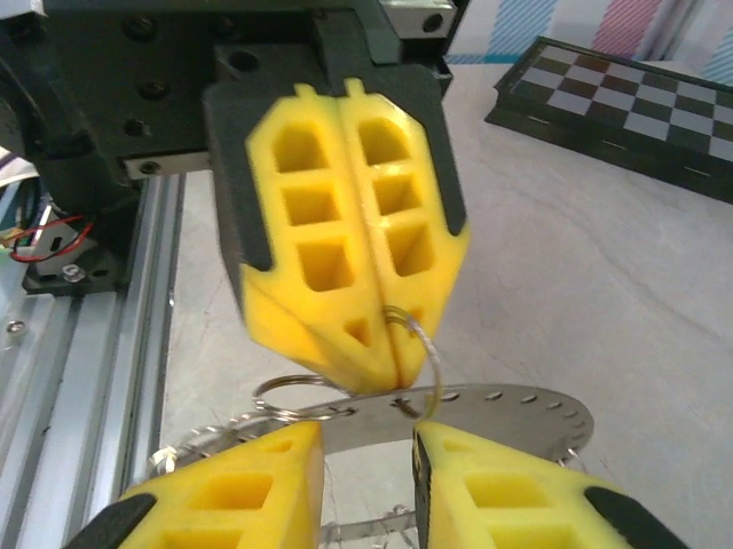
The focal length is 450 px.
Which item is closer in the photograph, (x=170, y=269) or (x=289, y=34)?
(x=289, y=34)

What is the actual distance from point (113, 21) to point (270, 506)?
9.2cm

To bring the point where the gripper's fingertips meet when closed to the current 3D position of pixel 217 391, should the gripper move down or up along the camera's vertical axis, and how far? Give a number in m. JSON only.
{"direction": "down", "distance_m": 0.037}

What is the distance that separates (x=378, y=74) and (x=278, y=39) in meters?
0.025

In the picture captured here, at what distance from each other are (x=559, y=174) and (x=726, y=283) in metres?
0.173

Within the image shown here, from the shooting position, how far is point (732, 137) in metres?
0.448

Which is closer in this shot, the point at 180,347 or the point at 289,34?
the point at 289,34

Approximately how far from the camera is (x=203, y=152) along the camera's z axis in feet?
0.403

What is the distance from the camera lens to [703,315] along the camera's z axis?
34.5 cm

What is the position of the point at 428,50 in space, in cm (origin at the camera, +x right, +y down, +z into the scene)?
(2.0, -6.7, 13.3)

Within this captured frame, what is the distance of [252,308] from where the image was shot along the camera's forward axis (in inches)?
3.46

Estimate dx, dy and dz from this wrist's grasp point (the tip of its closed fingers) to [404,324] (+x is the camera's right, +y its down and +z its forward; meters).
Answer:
(0.008, -0.025, 0.000)

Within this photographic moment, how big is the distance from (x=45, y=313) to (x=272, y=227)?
300 millimetres

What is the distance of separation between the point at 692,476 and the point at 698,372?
0.264 feet

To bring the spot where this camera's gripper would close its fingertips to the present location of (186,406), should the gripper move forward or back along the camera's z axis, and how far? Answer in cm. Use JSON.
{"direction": "forward", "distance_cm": 17.8}

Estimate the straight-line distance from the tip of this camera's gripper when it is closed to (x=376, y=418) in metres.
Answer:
0.007

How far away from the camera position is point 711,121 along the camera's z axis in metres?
0.468

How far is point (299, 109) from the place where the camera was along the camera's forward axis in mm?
93

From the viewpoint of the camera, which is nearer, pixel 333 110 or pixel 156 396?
pixel 333 110

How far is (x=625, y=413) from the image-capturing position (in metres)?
0.286

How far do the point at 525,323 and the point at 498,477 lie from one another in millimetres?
277

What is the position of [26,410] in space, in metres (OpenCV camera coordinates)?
(-0.197, 0.079, 0.263)

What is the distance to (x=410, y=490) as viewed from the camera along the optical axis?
0.813 ft

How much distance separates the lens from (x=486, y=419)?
10.8 centimetres

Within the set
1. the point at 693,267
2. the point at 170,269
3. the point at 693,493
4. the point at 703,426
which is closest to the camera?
the point at 693,493

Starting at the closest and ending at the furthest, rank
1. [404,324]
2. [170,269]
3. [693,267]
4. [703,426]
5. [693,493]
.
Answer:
[404,324], [693,493], [703,426], [170,269], [693,267]

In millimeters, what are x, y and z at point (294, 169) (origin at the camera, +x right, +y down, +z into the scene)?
(-14, -23, 98)
